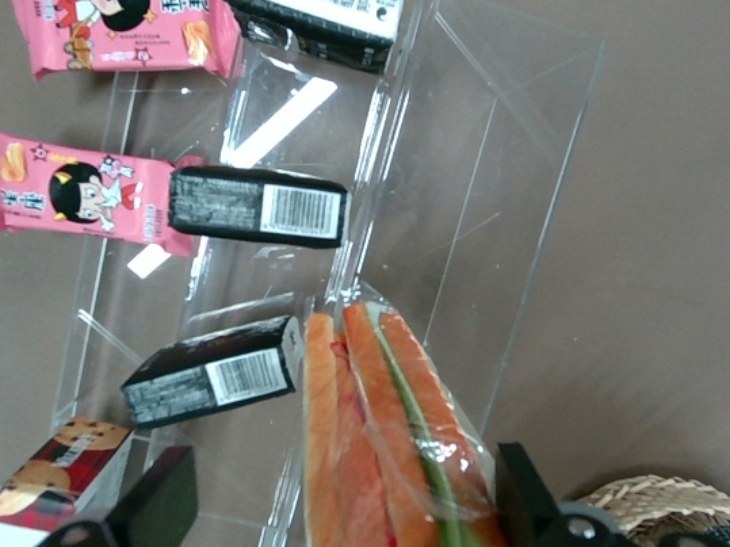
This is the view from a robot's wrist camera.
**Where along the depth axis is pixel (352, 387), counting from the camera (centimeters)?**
The depth is 17.8 centimeters.

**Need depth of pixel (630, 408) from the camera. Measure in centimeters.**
Its depth is about 39.3 centimeters.

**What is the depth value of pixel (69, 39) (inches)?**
Approximately 11.0 inches.

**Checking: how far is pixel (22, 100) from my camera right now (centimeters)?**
Somewhere near 34.9 centimeters.

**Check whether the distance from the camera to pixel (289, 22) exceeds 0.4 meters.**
no

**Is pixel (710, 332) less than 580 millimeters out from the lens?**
yes

